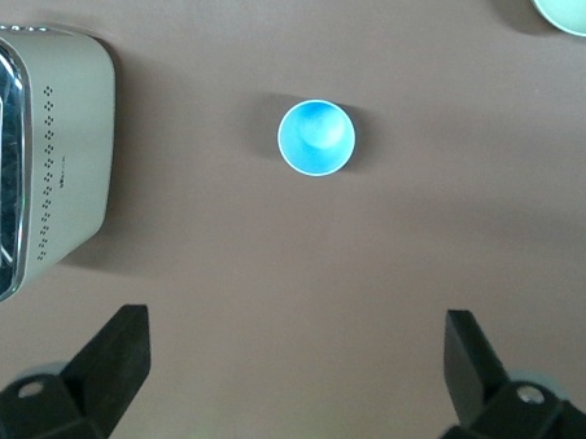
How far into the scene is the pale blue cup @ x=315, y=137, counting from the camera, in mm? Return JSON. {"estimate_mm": 580}
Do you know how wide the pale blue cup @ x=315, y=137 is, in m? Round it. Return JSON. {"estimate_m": 0.08}
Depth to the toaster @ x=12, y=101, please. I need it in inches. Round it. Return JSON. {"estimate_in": 16}
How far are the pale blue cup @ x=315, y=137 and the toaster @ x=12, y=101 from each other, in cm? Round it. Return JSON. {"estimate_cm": 30}
